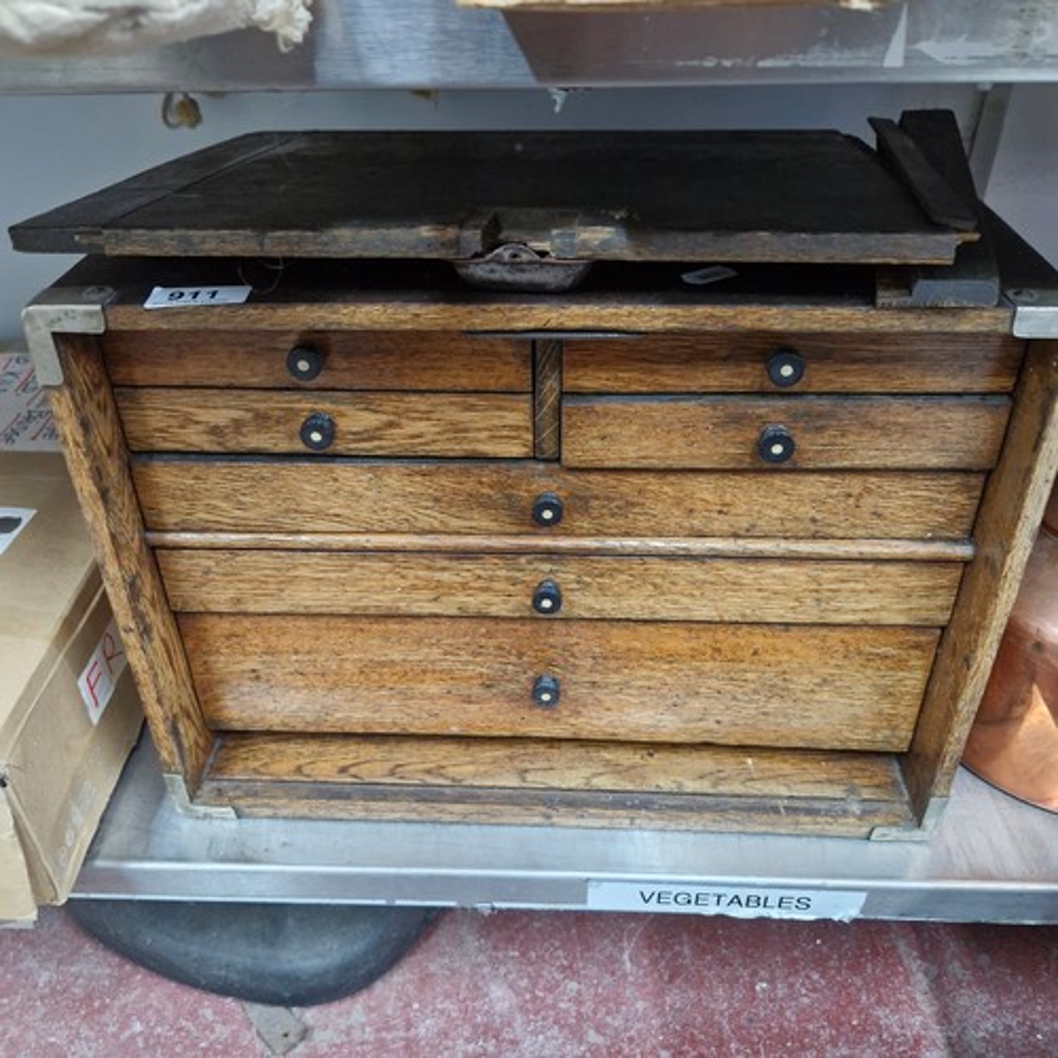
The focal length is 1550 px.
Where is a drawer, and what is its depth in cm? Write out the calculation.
Pixel: (525, 483)
Edges: (138, 489), (976, 508)
Span in pixels = √((976 - 138)² + (508 - 489)²) = 838 px
Physical span ≈ 39.0 cm
Distance = focal length · physical span / span in pixels = 1550 · 39.0 / 838 = 72.1 cm
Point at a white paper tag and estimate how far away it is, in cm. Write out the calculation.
Pixel: (726, 900)
Edges: (589, 896), (862, 904)
Span in pixels = √((862 - 589)² + (904 - 896)²) = 273 px
Physical span ≈ 13.9 cm
Distance = focal length · physical span / span in pixels = 1550 · 13.9 / 273 = 78.9 cm
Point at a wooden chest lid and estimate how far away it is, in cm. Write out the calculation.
Pixel: (519, 199)
Edges: (11, 233), (968, 216)
Span in pixels = √((968 - 11)² + (233 - 216)²) = 957 px
Physical span ≈ 41.2 cm
Distance = focal length · physical span / span in pixels = 1550 · 41.2 / 957 = 66.7 cm
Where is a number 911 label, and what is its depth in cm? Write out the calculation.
Pixel: (195, 297)
Edges: (144, 301), (248, 293)
Span in pixels = √((248 - 144)² + (301 - 293)²) = 104 px
Physical span ≈ 4.4 cm
Distance = focal length · physical span / span in pixels = 1550 · 4.4 / 104 = 65.6 cm
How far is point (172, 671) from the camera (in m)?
0.777
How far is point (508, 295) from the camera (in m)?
0.644
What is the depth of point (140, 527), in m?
0.737
